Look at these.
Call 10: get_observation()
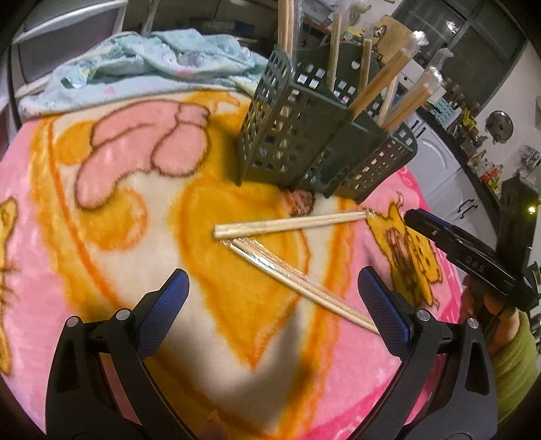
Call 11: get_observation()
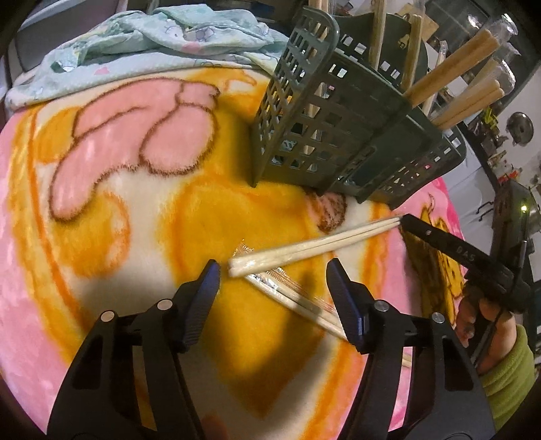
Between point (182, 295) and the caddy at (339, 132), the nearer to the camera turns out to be point (182, 295).
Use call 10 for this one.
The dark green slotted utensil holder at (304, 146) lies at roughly 17.3 cm from the camera.
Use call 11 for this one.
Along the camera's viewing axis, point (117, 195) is 10.6 cm out.
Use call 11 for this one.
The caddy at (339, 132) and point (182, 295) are 12.2 cm apart.
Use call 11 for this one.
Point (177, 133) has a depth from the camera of 14.4 cm.
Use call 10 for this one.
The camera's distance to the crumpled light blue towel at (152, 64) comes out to 21.4 cm.
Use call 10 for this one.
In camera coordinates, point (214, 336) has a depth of 11.8 cm.
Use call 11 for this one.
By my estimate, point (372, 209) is 19.7 cm from the camera.
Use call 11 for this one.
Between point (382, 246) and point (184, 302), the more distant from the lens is point (382, 246).
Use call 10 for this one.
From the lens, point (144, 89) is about 20.7 cm away.
